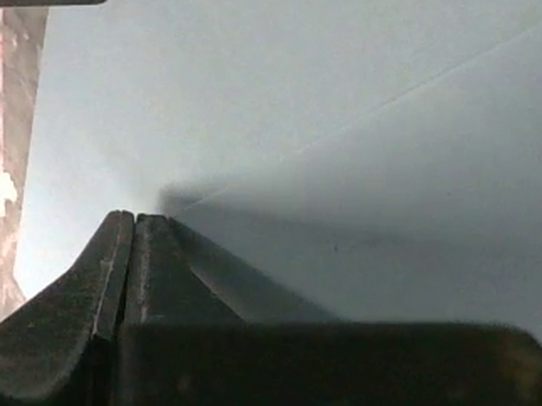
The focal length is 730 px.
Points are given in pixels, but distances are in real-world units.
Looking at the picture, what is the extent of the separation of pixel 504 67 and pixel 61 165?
133mm

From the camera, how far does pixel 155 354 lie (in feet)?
0.114

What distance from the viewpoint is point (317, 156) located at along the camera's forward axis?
10.5 cm

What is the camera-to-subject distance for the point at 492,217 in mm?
87

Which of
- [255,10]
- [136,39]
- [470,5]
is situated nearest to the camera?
[470,5]

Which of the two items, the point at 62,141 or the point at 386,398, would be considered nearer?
the point at 386,398

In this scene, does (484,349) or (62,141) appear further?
(62,141)

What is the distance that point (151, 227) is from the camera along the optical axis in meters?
0.132

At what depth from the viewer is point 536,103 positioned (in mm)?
77

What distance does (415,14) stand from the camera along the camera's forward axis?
0.083 meters

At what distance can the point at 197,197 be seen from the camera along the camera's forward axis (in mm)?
136

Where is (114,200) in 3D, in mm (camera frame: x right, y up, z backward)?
(-36, 1, -166)

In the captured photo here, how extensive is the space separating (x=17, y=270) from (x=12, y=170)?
0.050 m

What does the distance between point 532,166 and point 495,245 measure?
12 mm

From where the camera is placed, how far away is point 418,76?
87 millimetres

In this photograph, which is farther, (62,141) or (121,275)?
(62,141)

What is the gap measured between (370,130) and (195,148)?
43mm

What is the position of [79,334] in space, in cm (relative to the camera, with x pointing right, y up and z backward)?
(-2.2, -1.5, -8.3)

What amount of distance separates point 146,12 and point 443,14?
0.204 ft

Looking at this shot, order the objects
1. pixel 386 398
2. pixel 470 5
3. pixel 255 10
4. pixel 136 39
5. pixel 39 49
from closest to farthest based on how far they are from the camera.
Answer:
1. pixel 386 398
2. pixel 470 5
3. pixel 255 10
4. pixel 136 39
5. pixel 39 49

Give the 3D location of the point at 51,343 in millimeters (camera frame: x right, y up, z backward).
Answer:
(-25, -16, -80)

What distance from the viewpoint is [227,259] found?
0.445 ft

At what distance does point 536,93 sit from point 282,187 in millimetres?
47
